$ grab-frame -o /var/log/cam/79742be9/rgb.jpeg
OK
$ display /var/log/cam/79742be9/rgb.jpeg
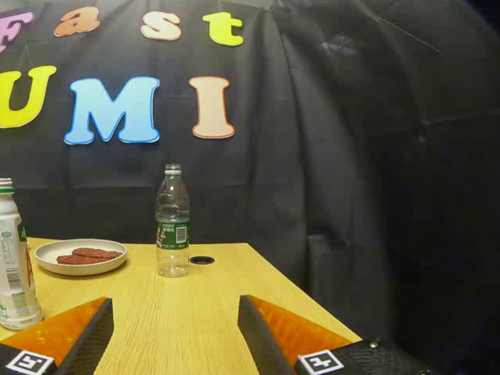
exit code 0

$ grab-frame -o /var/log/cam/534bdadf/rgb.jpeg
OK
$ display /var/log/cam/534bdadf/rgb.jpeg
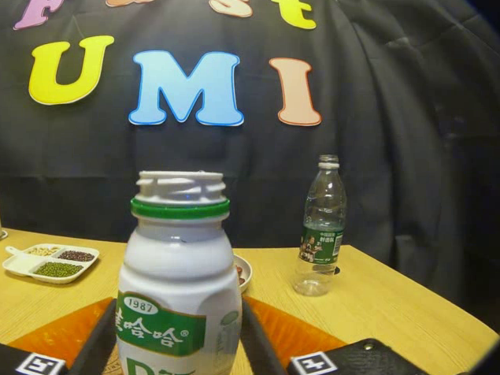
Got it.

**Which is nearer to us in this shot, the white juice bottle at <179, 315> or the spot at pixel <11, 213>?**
The white juice bottle at <179, 315>.

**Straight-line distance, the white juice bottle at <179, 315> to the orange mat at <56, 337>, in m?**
0.060 metres.

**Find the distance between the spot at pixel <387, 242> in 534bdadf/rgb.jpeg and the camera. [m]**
0.800 metres.

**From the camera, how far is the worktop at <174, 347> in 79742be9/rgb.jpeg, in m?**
0.211 metres.

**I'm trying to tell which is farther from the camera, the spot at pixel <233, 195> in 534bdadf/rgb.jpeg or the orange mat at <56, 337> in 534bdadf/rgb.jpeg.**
The spot at pixel <233, 195> in 534bdadf/rgb.jpeg.

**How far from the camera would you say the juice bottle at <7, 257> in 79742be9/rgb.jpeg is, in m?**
0.157 metres.

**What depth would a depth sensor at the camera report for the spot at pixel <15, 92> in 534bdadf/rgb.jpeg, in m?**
0.587 metres.

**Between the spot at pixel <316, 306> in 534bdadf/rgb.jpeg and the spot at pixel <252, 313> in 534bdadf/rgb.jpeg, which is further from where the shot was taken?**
The spot at pixel <316, 306> in 534bdadf/rgb.jpeg.

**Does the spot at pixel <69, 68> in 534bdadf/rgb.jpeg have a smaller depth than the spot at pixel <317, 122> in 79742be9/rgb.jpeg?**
Yes.

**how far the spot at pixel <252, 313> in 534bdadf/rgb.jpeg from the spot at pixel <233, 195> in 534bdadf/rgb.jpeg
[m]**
0.647 metres.

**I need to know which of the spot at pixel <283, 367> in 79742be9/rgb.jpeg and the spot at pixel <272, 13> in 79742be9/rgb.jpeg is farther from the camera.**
The spot at pixel <272, 13> in 79742be9/rgb.jpeg.

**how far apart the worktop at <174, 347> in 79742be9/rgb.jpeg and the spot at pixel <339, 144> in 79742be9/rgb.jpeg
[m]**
0.875 metres.

